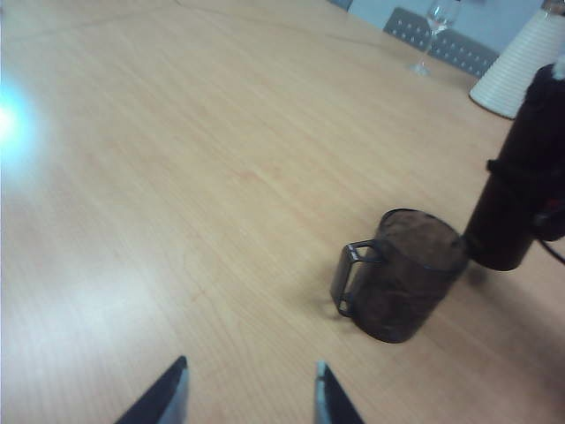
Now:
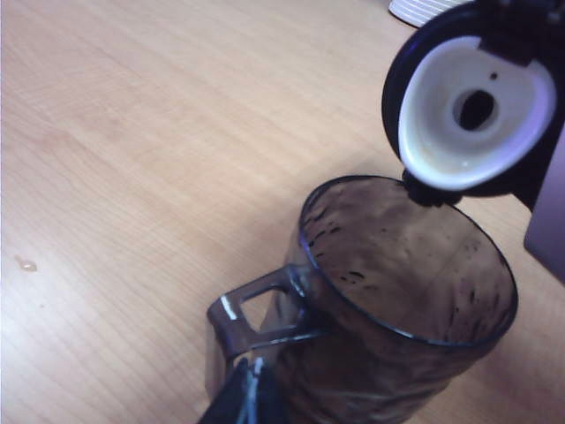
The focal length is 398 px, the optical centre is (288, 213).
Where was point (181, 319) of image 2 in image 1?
[313, 270]
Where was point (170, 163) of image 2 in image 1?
[306, 195]
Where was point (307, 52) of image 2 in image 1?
[395, 129]
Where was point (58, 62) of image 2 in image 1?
[244, 130]
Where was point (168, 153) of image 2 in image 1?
[305, 189]
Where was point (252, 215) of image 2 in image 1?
[350, 229]
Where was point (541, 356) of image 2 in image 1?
[517, 334]
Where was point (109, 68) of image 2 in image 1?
[271, 135]
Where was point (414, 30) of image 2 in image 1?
[487, 113]
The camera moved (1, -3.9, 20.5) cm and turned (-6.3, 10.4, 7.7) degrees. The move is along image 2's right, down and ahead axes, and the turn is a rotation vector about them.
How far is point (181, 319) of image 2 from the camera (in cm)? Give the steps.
In image 1: (313, 270)
Lens distortion: small
Without the rotation = (313, 270) rotated by (6.3, -10.4, -7.7) degrees = (245, 227)
Parallax in y = 227 - 319 = -92 px
Pixels from centre = 227 - 213 = 14 px
Depth = (focal length * move down - pixels from centre * move ahead) / parallax = (398 * (-3.9) - 14 * 20.5) / (-92) = (-1552.2 - 287) / (-92) = -1839.2 / (-92) = 20.0 cm
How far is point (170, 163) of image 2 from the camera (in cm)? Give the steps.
In image 1: (306, 195)
Lens distortion: small
Without the rotation = (306, 195) rotated by (6.3, -10.4, -7.7) degrees = (228, 153)
Parallax in x = 228 - 170 = 58 px
Pixels from centre = 228 - 288 = -60 px
Depth = (focal length * move right - pixels from centre * move ahead) / parallax = (398 * 1 - (-60) * 20.5) / 58 = (398 - (-1230)) / 58 = 1628 / 58 = 28.1 cm
